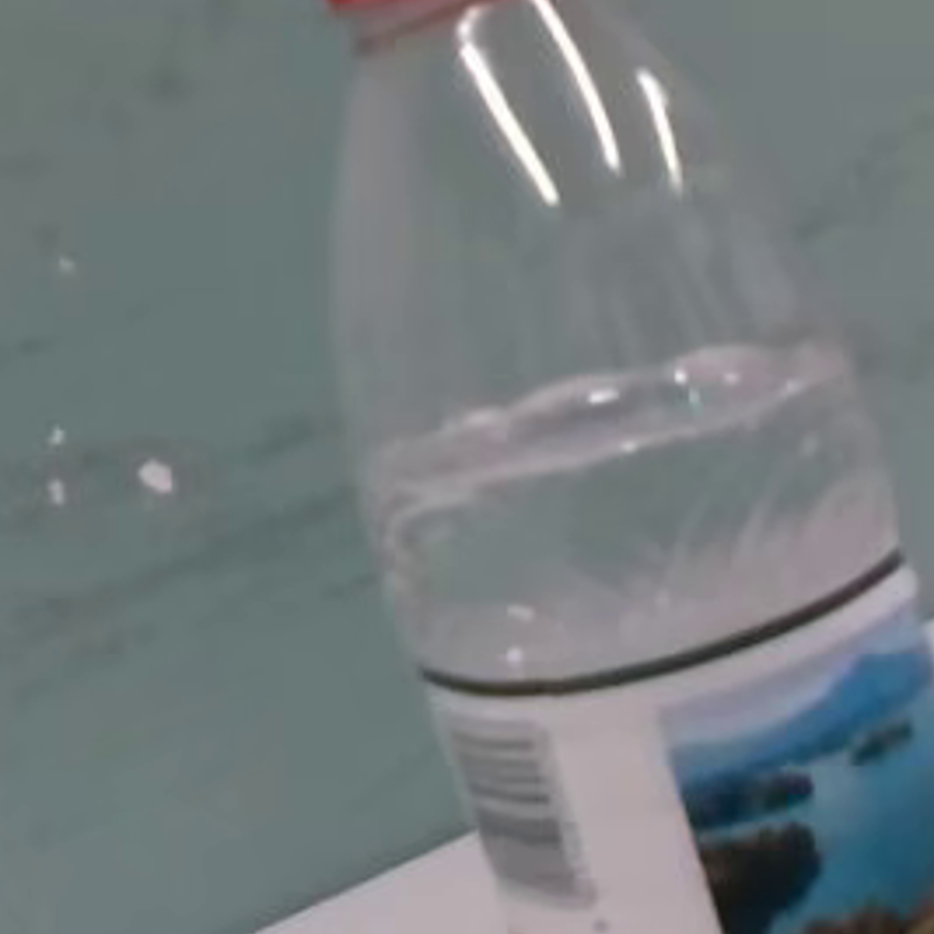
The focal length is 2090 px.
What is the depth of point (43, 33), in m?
0.517
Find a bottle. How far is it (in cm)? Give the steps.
Location: (627, 508)
Endpoints: (390, 589), (877, 435)
Size in the image = √((877 - 390)² + (589 - 435)²) = 511 px
Actual size ≈ 6.1 cm
Depth = focal length · actual size / size in the image = 2090 · 6.1 / 511 = 24.9 cm
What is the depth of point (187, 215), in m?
0.537
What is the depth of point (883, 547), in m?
0.250
